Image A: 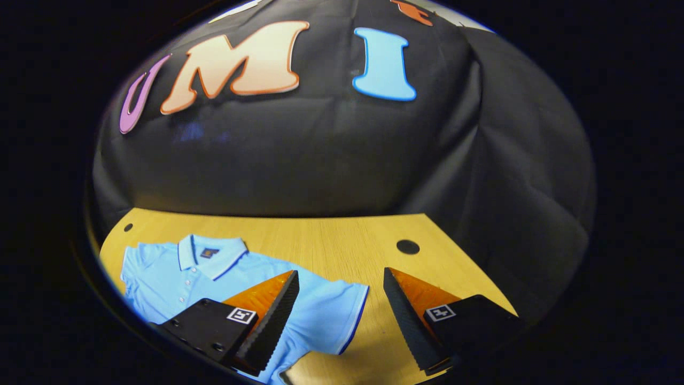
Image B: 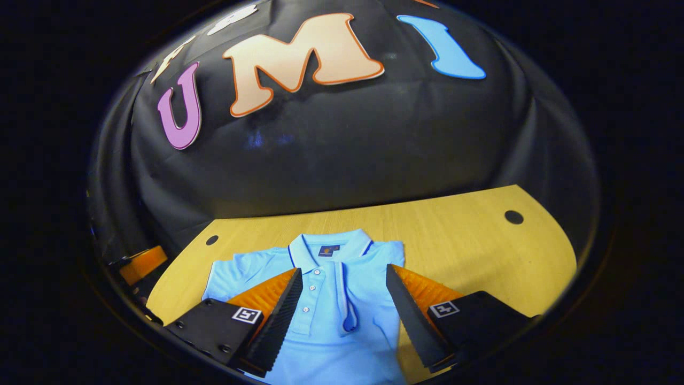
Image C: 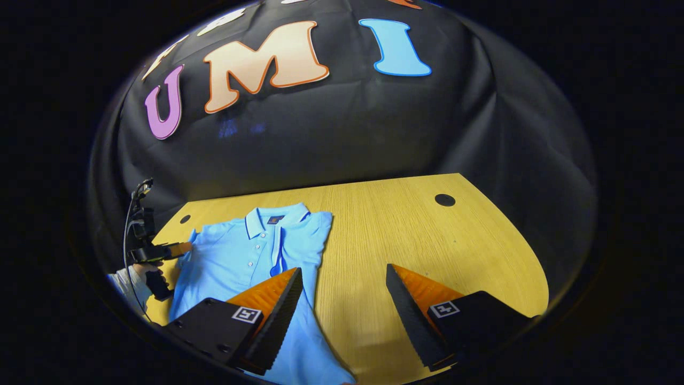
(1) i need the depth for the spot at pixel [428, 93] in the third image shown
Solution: 14.2 in
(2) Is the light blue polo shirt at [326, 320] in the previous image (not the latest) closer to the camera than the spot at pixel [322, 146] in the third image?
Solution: yes
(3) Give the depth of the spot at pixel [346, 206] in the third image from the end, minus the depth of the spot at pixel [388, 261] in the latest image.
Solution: 7.4 in
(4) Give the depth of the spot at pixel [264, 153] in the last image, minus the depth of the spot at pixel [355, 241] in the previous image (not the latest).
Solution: 4.3 in
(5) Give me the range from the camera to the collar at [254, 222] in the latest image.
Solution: 15.2 in
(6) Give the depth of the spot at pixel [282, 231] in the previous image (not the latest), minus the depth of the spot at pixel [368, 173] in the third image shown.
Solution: -3.6 in
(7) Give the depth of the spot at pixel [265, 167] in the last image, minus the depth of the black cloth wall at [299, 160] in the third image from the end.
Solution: 4.1 in
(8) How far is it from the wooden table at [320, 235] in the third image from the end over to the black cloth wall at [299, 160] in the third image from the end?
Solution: 7.6 in
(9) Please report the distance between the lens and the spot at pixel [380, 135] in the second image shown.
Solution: 13.1 in
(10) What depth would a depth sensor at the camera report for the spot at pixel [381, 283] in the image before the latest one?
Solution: 9.0 in
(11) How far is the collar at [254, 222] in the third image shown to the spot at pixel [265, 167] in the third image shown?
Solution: 7.5 in
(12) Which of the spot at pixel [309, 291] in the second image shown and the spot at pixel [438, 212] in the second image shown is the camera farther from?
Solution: the spot at pixel [438, 212] in the second image shown
